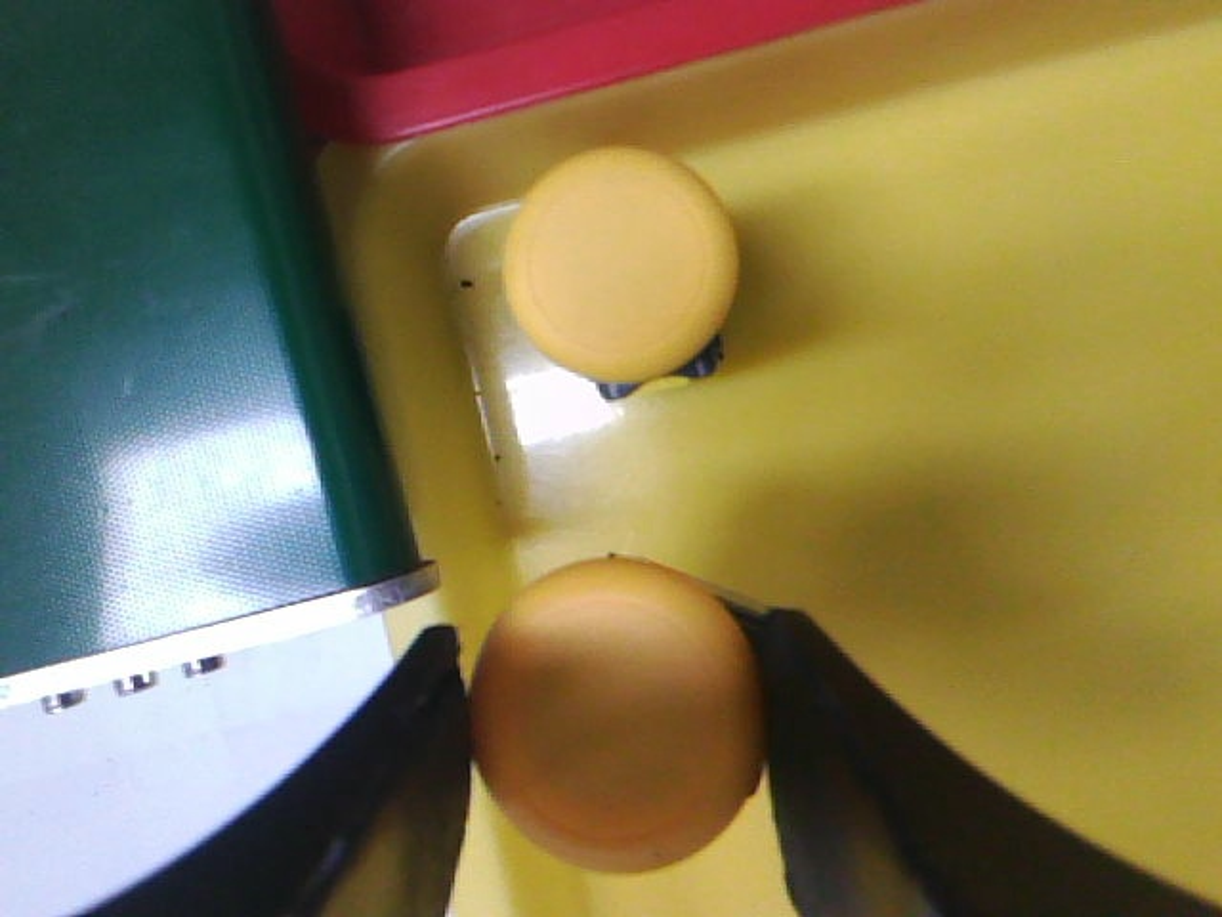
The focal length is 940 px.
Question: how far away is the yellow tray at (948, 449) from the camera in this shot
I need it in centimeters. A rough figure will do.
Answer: 22

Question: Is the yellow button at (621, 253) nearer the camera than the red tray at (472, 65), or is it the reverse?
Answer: yellow button

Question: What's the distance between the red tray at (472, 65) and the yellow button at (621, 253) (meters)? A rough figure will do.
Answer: 0.07

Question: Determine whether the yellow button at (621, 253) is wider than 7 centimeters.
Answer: no

